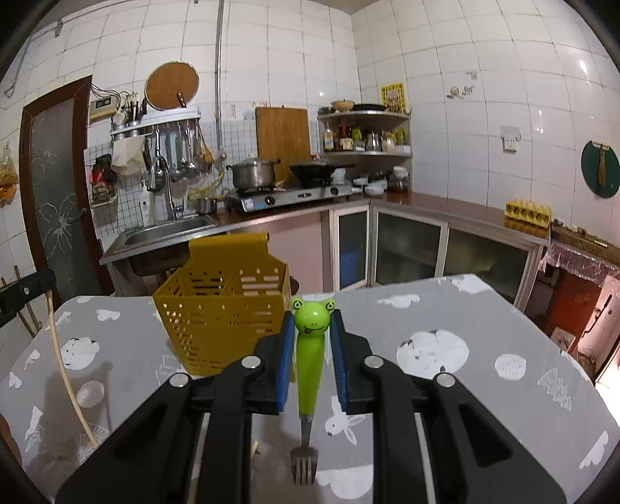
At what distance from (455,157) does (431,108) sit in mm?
426

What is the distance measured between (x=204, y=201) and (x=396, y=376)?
1496mm

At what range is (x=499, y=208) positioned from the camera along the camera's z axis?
121.7 centimetres

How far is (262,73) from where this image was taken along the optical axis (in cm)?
137.7

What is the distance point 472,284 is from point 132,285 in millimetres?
1408

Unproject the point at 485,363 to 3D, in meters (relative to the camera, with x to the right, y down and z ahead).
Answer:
(0.243, 0.152, 0.240)

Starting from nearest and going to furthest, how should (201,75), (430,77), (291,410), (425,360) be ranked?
(291,410)
(425,360)
(201,75)
(430,77)

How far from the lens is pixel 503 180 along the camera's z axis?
3.730 feet

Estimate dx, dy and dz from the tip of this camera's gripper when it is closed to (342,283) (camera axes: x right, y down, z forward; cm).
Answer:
(20.8, 15.7, 144.1)

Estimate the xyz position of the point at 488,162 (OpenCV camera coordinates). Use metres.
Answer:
(1.198, -0.620, 1.187)

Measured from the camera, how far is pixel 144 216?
1.194 m

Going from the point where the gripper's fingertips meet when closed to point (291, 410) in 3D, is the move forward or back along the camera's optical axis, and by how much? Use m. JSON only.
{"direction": "forward", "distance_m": 0.096}

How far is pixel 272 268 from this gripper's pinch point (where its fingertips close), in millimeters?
172

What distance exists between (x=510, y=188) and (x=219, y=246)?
5.552ft

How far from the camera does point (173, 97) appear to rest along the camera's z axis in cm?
109.3

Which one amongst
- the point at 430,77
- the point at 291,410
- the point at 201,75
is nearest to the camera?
the point at 291,410

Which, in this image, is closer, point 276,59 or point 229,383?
point 229,383

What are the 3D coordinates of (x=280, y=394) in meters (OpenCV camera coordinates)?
(-0.009, 0.044, 0.065)

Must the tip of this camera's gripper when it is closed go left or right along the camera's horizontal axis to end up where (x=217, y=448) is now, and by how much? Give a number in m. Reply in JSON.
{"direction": "left", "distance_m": 0.022}

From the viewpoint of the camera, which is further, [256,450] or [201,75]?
[201,75]

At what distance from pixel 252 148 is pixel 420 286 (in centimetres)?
149.7

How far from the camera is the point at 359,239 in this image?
5.037 feet

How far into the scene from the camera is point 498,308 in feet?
1.122

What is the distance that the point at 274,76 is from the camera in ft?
4.690

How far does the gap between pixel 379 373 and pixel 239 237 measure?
0.253 metres

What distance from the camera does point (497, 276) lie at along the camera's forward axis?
91.8 centimetres
